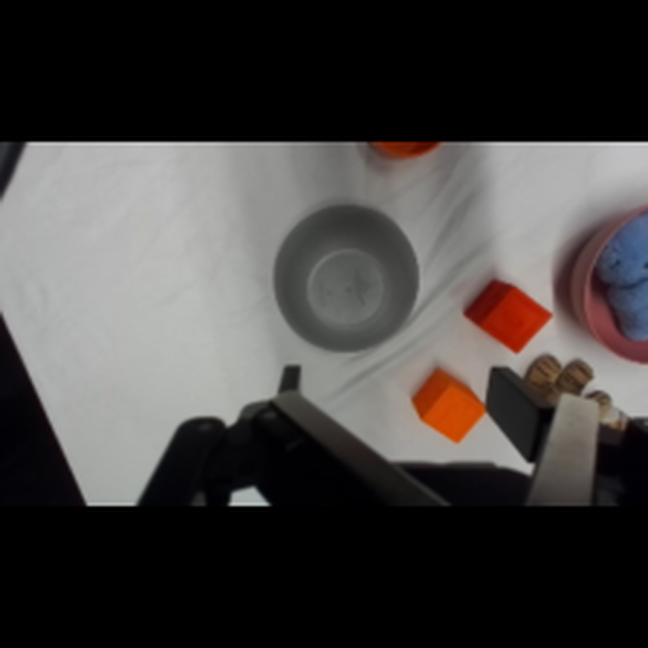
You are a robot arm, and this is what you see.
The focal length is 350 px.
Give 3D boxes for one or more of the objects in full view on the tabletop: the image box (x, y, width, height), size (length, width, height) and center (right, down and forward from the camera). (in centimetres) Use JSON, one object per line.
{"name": "gray bowl", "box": [275, 205, 144, 148], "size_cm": [15.7, 15.4, 6.5], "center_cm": [2.6, -5.0, 39.6]}
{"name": "orange cube", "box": [466, 281, 87, 72], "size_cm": [6.5, 5.8, 5.0], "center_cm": [20.8, -1.3, 40.9]}
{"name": "orange cube", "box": [414, 370, 72, 73], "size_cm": [6.5, 6.3, 5.4], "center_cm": [15.2, 9.7, 43.3]}

